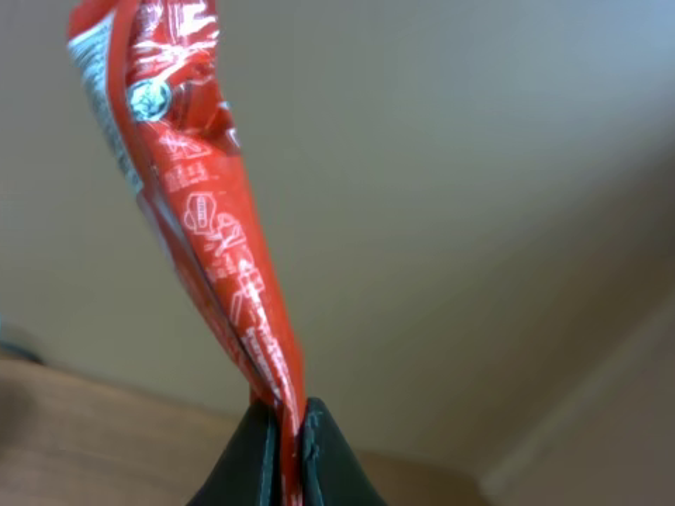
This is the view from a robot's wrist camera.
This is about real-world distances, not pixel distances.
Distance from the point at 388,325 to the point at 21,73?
16.8 inches
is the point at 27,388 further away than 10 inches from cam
yep
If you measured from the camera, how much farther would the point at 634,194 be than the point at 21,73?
8.0 inches
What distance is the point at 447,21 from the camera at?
15.3 inches
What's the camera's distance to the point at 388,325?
20.9 inches
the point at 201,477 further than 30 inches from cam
nope
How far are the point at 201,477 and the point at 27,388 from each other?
7.6 inches
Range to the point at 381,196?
17.8 inches
